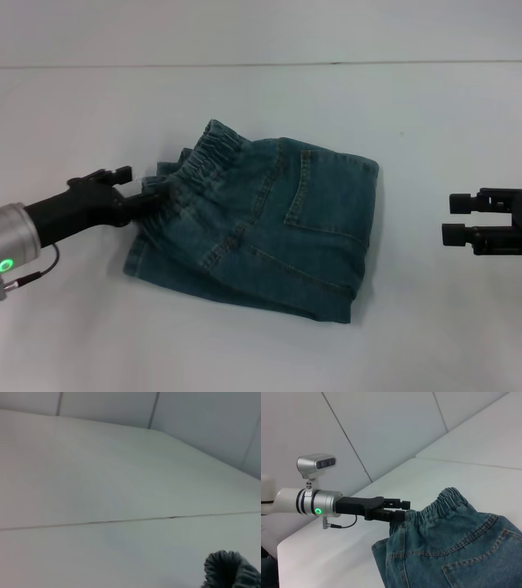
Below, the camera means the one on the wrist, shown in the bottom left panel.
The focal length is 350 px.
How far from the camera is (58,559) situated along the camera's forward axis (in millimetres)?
352

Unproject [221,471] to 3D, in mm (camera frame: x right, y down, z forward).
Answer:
(241, -50, 930)

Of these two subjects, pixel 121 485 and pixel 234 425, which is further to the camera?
pixel 234 425

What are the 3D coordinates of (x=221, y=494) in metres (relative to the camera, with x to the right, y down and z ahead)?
(0.188, 0.009, 0.726)

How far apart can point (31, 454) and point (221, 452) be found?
2.068ft

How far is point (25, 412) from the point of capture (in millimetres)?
954

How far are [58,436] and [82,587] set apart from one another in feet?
1.80

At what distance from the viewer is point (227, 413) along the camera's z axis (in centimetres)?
105.8

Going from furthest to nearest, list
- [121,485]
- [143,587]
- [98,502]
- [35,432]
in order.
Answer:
[35,432], [121,485], [98,502], [143,587]

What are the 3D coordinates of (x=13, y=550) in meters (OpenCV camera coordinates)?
(-0.114, 0.060, 0.349)

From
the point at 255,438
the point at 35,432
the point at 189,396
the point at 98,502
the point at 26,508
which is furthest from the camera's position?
the point at 189,396

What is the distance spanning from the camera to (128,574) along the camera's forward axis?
360 mm

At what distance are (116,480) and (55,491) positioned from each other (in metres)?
0.14

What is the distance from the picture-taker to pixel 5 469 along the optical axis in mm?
540

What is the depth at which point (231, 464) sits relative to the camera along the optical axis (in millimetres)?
1048

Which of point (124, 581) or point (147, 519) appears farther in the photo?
point (147, 519)

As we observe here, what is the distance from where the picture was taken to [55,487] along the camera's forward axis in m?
0.53

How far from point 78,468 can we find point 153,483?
143mm

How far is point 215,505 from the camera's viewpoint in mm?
645

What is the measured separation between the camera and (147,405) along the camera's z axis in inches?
48.05

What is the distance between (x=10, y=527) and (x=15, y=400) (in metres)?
0.62

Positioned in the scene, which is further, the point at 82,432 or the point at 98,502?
the point at 82,432

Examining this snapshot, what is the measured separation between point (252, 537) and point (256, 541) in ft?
0.04
